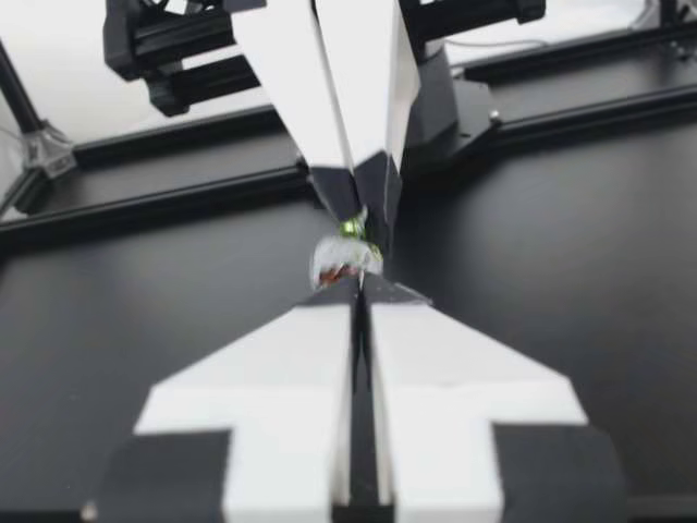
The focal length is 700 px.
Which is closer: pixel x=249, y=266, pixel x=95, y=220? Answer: pixel x=249, y=266
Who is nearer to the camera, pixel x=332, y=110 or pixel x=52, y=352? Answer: pixel x=332, y=110
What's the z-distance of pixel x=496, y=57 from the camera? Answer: approx. 30.5 inches
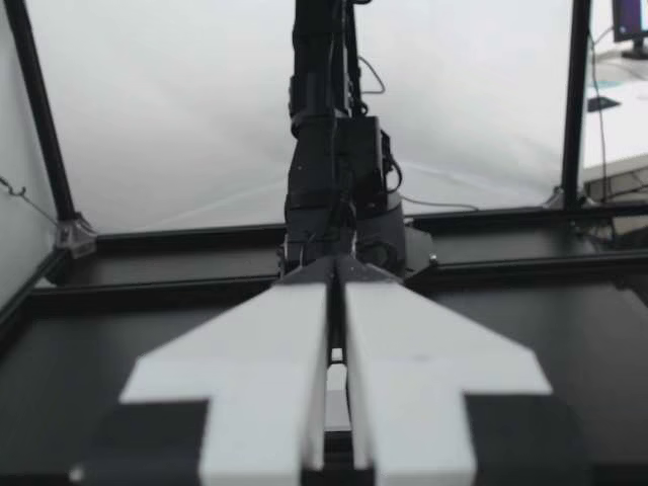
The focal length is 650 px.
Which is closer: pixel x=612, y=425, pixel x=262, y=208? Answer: pixel x=612, y=425
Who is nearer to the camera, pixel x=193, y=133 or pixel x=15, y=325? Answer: pixel x=15, y=325
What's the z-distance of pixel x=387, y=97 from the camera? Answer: approx. 36.3 inches
